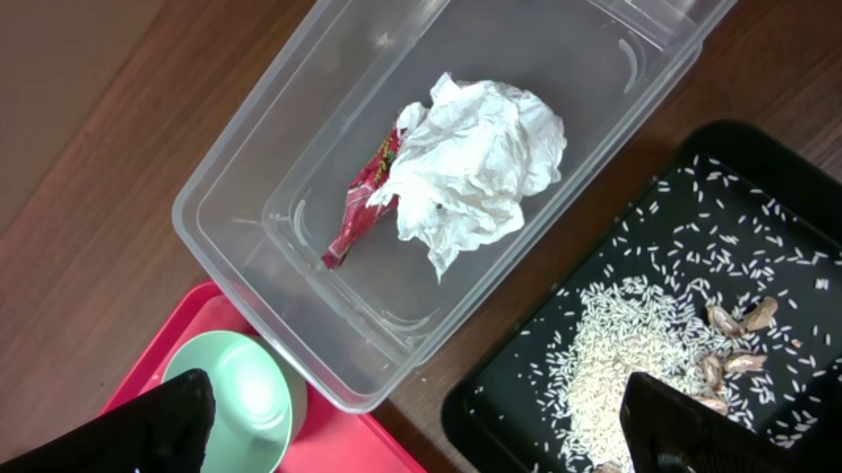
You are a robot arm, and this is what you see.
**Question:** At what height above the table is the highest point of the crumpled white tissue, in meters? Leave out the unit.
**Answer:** 0.042

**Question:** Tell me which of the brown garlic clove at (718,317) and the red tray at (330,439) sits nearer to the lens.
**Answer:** brown garlic clove

